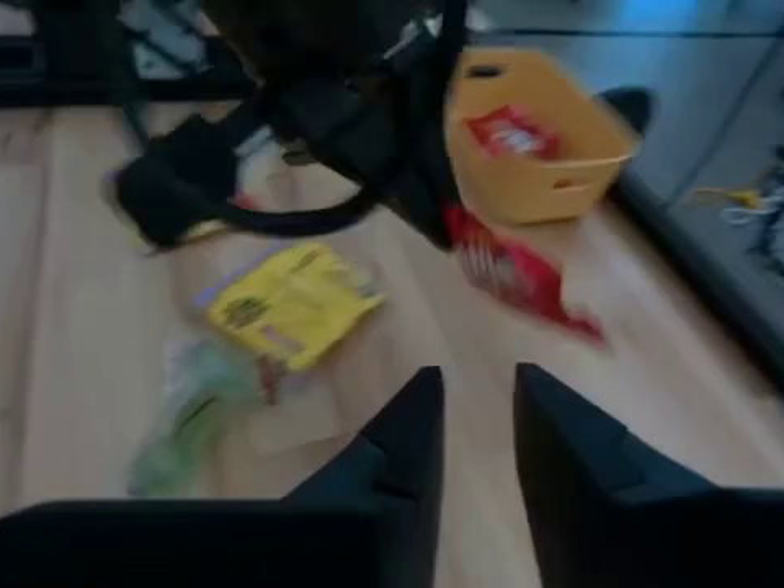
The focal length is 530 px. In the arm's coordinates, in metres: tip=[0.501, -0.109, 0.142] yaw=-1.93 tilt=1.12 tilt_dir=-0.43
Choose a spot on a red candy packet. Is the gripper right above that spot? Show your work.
Red candy packet: at (505, 268)
Going straight down, the gripper lands at: (392, 585)
Error right in the picture ≈ 0.032 m
Error up in the picture ≈ 0.091 m
Picture right, in the arm's axes = (cos(yaw), sin(yaw)) = (cos(-1.93), sin(-1.93)) = (-0.352, -0.936)
Picture up, in the arm's axes = (-sin(yaw), cos(yaw)) = (0.936, -0.352)
Move = error right · picture right + error up · picture up = 0.032 · (-0.352, -0.936) + 0.091 · (0.936, -0.352) = (0.074, -0.062) m
Target = tip + move = (0.501, -0.109) + (0.074, -0.062) = (0.575, -0.171) m
Distance to move = √(0.074² + (-0.062)²) = 0.097 m
Lined up (within 0.02 m)? 0.097 ≥ 0.02, so no
